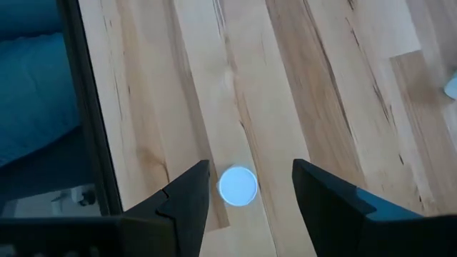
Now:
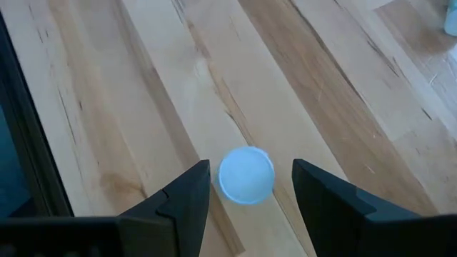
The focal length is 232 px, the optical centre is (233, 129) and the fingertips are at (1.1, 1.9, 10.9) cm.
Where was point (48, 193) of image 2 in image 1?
[99, 151]
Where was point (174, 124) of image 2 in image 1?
[197, 122]
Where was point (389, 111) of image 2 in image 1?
[371, 149]
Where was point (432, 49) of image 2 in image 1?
[427, 106]
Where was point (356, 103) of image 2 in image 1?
[346, 137]
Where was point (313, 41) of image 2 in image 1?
[326, 75]
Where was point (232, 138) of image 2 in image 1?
[239, 144]
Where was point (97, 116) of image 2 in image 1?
[140, 101]
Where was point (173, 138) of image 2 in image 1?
[195, 133]
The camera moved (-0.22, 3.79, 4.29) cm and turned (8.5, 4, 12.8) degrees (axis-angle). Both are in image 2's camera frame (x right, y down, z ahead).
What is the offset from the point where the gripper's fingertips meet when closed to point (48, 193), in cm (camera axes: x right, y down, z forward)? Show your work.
In image 1: (99, 151)
Lens distortion: small
With the camera's turn undone = (99, 151) rotated by (-8.5, -4, -12.8) degrees = (84, 222)
Parallax in x = 84 - 48 = 36 px
Pixels from centre = 84 - 233 = -149 px
Depth = (focal length * move right - pixels from centre * move ahead) / parallax = (232 * (-0.22) - (-149) * 4.29) / 36 = (-51.04 - (-639.21)) / 36 = 588.17 / 36 = 16.3 cm
Right of the camera = (x - centre x) * depth / focal length = (48 - 233) * 16.3 / 232 = -13.0 cm
Down from the camera = (y - centre y) * depth / focal length = (193 - 129) * 16.3 / 232 = 4.5 cm
Offset = (right, down, depth) - fingertips = (-13.0, 4.5, 16.3) - (1.1, 1.9, 10.9) = (-14.1, 2.6, 5.4) cm
Between the fingers? no
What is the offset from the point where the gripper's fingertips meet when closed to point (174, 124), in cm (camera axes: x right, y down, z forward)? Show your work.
In image 1: (197, 122)
Lens distortion: small
With the camera's turn undone = (197, 122) rotated by (-8.5, -4, -12.8) degrees = (183, 167)
Parallax in y = 167 - 124 = 43 px
Pixels from centre = 167 - 129 = 38 px
Depth = (focal length * move down - pixels from centre * move ahead) / parallax = (232 * 3.79 - 38 * 4.29) / 43 = (879.28 - 163.02) / 43 = 716.26 / 43 = 16.7 cm
Right of the camera = (x - centre x) * depth / focal length = (174 - 233) * 16.7 / 232 = -4.2 cm
Down from the camera = (y - centre y) * depth / focal length = (124 - 129) * 16.7 / 232 = -0.4 cm
Offset = (right, down, depth) - fingertips = (-4.2, -0.4, 16.7) - (1.1, 1.9, 10.9) = (-5.3, -2.3, 5.8) cm
Between the fingers? no
